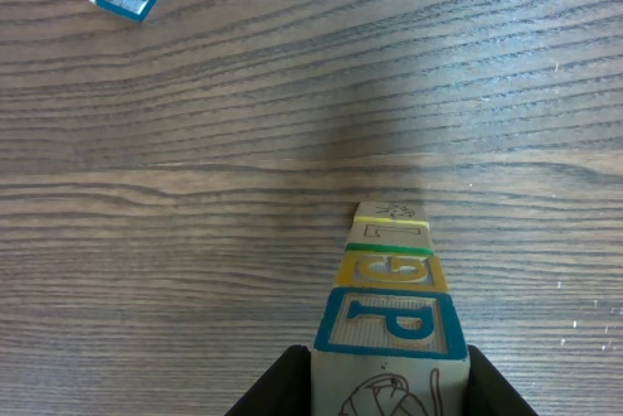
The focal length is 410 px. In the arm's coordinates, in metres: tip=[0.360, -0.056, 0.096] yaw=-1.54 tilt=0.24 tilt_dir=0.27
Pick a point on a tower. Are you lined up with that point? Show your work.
Tower: at (392, 322)
Where the gripper would land: (368, 368)
Gap right in the image ≈ 0.004 m
Gap up in the image ≈ 0.014 m
Image right, in the arm's axes = (cos(yaw), sin(yaw)) = (cos(-1.54), sin(-1.54)) = (0.031, -1.000)
Image up, in the arm's axes = (-sin(yaw), cos(yaw)) = (1.000, 0.031)
Move = gap right × image right + gap up × image up = 0.004 × (0.031, -1.000) + 0.014 × (1.000, 0.031) = (0.014, -0.004) m
Goal = tip + move = (0.360, -0.056) + (0.014, -0.004) = (0.374, -0.060) m
Distance to move = √(0.014² + (-0.004)²) = 0.015 m
Lined up (within 0.02 m)? 0.015 < 0.02, so yes
